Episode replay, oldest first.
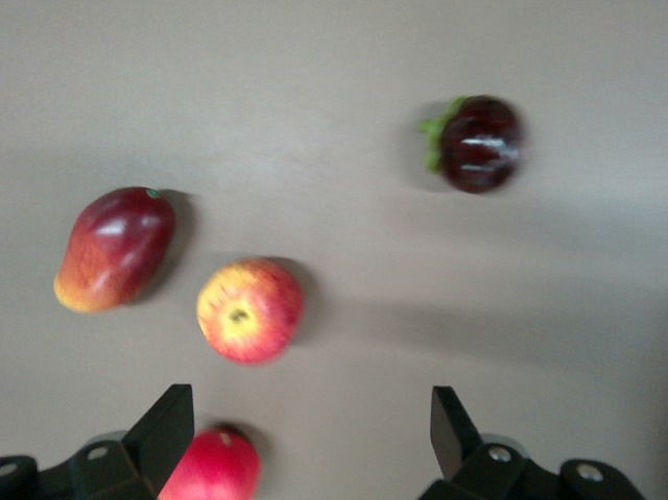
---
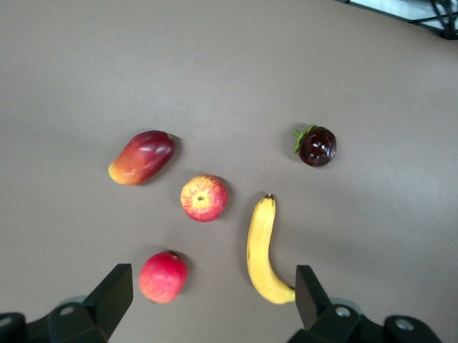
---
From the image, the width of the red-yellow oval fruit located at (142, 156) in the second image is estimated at 6.5 cm.
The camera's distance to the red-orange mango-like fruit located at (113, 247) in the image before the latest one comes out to 28.8 cm.
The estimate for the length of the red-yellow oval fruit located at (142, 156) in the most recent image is 11.3 cm.
